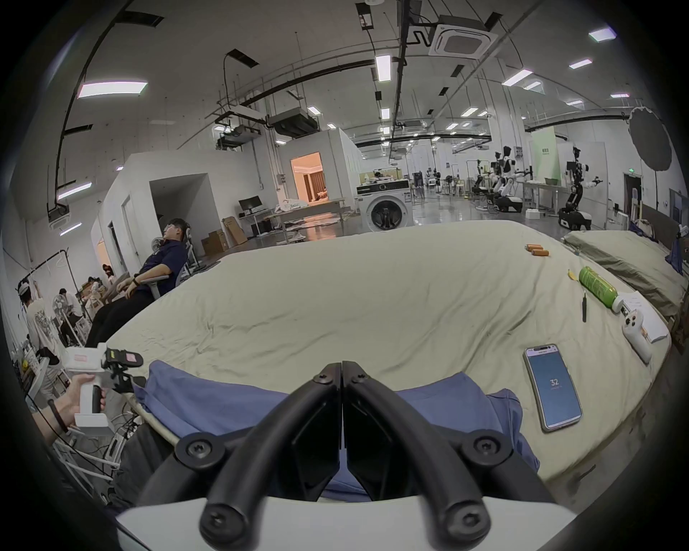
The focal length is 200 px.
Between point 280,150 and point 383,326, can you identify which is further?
point 280,150

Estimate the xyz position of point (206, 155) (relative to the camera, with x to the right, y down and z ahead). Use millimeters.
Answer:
(-3989, -3476, 4296)

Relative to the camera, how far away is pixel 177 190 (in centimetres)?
450.4

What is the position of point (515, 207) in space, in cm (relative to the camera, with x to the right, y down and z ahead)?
(388.4, -155.8, 340.0)

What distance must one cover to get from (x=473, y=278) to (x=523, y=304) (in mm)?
169

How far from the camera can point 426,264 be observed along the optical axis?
2.044 ft

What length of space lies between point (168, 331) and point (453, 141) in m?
9.461

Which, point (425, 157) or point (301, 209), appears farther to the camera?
point (425, 157)

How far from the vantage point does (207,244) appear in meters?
5.151

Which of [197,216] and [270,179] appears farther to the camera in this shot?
[270,179]

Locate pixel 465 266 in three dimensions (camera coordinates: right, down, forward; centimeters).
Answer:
(36.9, -2.8, 55.4)

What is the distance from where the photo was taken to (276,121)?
4690 mm

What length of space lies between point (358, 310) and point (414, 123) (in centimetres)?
919.0

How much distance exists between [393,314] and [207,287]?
855mm

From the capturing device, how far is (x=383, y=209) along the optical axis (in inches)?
87.49

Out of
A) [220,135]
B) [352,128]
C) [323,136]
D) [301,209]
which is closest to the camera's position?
[301,209]

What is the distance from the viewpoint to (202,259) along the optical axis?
16.056ft

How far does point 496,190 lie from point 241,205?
7.198 metres

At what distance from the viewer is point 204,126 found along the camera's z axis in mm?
4849

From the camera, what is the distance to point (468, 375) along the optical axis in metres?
0.251

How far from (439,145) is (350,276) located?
28.621 ft

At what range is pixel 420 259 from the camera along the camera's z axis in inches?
26.33

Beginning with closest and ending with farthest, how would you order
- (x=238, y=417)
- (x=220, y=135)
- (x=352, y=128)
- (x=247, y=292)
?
1. (x=238, y=417)
2. (x=247, y=292)
3. (x=220, y=135)
4. (x=352, y=128)
